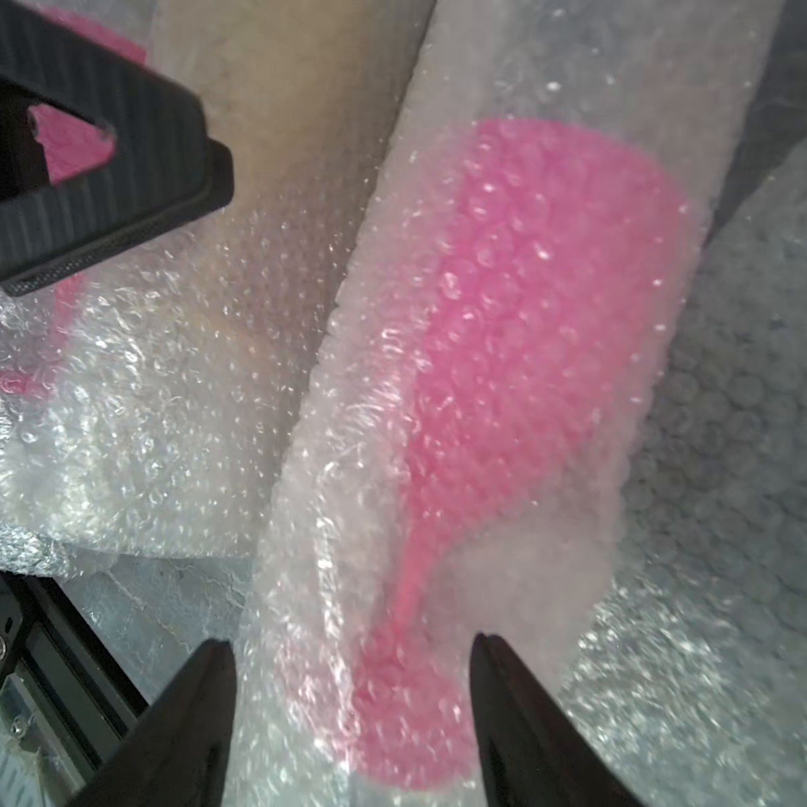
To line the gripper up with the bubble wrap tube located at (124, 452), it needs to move 8.7 centimeters left.
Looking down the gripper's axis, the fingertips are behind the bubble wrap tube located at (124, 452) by 8.0 centimeters.
